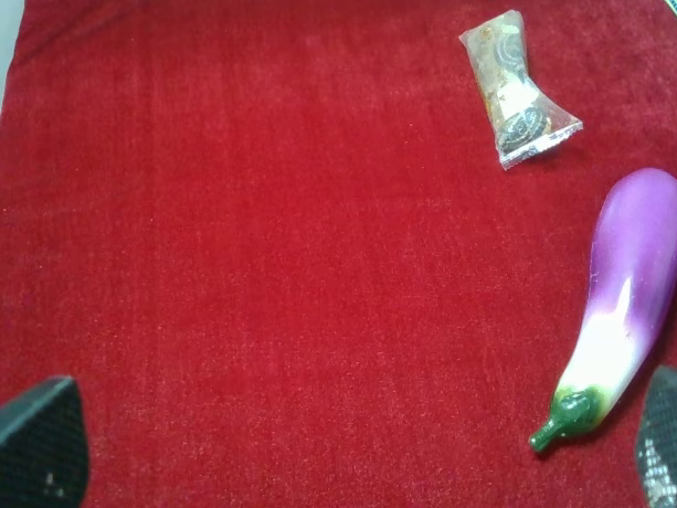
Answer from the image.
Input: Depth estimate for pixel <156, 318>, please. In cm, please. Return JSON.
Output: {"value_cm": 41.3}
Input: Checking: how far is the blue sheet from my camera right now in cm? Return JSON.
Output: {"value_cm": null}
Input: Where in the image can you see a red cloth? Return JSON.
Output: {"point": [258, 262]}
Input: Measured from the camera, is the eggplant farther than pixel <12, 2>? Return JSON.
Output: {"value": false}
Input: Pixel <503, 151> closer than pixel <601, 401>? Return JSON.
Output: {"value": false}
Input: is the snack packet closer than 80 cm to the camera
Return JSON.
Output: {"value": true}
